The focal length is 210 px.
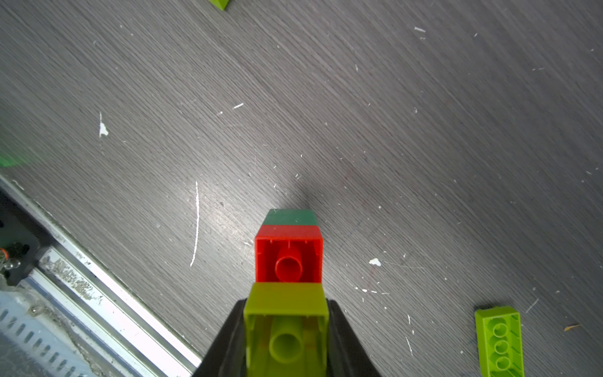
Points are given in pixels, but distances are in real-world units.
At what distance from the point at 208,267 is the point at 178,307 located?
2.06 inches

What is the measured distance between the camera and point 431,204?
0.191 m

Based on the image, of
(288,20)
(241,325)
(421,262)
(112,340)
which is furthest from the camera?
(112,340)

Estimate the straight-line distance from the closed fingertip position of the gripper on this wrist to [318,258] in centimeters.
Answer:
2.4

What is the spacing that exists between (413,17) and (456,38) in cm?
3.9

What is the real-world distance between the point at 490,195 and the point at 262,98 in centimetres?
21.8

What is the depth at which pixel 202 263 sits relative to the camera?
20.7 cm

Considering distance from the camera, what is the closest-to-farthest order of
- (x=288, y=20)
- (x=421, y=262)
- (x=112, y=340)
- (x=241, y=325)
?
(x=241, y=325), (x=288, y=20), (x=421, y=262), (x=112, y=340)

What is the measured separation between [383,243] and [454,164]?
0.089 meters

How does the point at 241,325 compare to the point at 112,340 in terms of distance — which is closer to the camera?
the point at 241,325

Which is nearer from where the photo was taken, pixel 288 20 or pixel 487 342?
pixel 288 20

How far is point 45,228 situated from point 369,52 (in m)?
0.340

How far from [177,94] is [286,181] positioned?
12.1cm

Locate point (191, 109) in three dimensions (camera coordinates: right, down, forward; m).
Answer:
(-0.089, -0.067, 0.189)

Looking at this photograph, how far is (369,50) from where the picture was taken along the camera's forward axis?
177 mm

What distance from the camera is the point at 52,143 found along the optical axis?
0.198m

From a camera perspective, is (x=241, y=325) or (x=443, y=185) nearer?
(x=241, y=325)

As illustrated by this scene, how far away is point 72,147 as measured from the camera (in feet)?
0.648

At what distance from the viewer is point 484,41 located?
0.173m

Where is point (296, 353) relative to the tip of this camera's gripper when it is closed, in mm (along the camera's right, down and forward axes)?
(1, 6, -17)

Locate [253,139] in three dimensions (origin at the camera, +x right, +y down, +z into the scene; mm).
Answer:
(-34, -43, 190)

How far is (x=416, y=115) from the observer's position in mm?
182

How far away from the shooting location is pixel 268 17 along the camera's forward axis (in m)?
0.177

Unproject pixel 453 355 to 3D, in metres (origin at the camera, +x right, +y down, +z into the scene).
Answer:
(0.160, 0.152, 0.208)

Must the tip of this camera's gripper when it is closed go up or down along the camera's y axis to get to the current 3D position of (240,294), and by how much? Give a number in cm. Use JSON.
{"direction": "down", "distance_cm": 4.5}

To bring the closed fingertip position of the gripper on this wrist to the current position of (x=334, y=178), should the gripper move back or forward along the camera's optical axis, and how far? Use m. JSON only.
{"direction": "forward", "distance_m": 0.096}

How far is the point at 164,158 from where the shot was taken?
19.6cm
